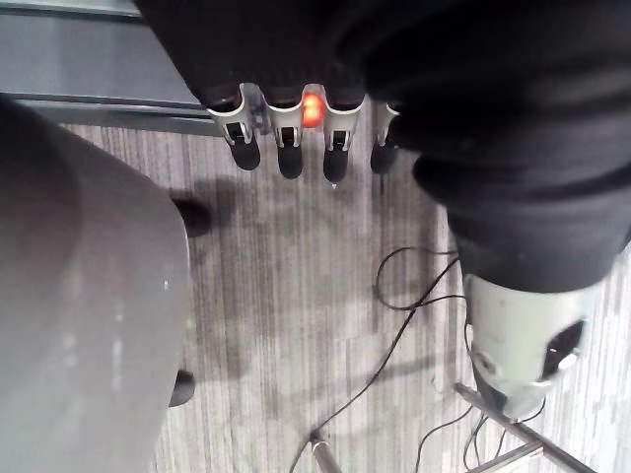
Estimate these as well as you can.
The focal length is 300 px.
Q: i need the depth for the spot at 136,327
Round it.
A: 6 inches.
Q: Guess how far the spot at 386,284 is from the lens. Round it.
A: 28 inches.
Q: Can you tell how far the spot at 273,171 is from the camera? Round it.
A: 24 inches.
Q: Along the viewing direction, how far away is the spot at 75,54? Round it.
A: 13 inches.
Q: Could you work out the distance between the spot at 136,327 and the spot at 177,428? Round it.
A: 22 inches.
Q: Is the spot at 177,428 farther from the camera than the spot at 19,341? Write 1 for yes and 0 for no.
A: 1
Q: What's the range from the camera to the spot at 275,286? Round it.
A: 25 inches.
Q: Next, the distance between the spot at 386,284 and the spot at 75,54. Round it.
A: 25 inches.
